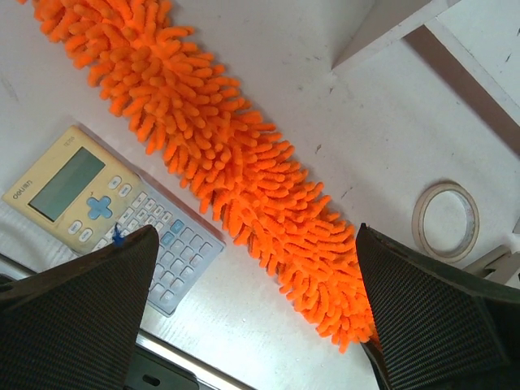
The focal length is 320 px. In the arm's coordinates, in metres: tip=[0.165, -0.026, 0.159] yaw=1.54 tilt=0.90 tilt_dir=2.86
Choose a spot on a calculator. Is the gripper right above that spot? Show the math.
Calculator: pixel (78, 191)
Going straight down, the gripper lands at: (209, 213)
Offset right in the image: about -0.105 m
Offset up in the image: about 0.020 m
Image right, in the arm's axes = (cos(yaw), sin(yaw)) = (cos(1.54), sin(1.54)) = (0.031, 1.000)
Image up, in the arm's axes = (-sin(yaw), cos(yaw)) = (-1.000, 0.031)
Move = offset right * image right + offset up * image up = -0.105 * (0.031, 1.000) + 0.020 * (-1.000, 0.031) = (-0.023, -0.104) m
Target = tip + move = (0.165, -0.026) + (-0.023, -0.104) = (0.142, -0.130) m
Length of the move = sqrt((-0.023)^2 + (-0.104)^2) = 0.107 m
Lined up (within 0.02 m)? 0.107 >= 0.02, so no
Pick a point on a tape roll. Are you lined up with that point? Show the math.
Tape roll: pixel (448, 256)
Going straight down, the gripper lands at: (209, 213)
Offset right in the image: about 0.285 m
Offset up in the image: about -0.058 m
Image right, in the arm's axes = (cos(yaw), sin(yaw)) = (cos(1.54), sin(1.54)) = (0.031, 1.000)
Image up, in the arm's axes = (-sin(yaw), cos(yaw)) = (-1.000, 0.031)
Move = offset right * image right + offset up * image up = 0.285 * (0.031, 1.000) + (-0.058) * (-1.000, 0.031) = (0.067, 0.283) m
Target = tip + move = (0.165, -0.026) + (0.067, 0.283) = (0.232, 0.257) m
Length of the move = sqrt(0.067^2 + 0.283^2) = 0.291 m
Lined up (within 0.02 m)? 0.291 >= 0.02, so no
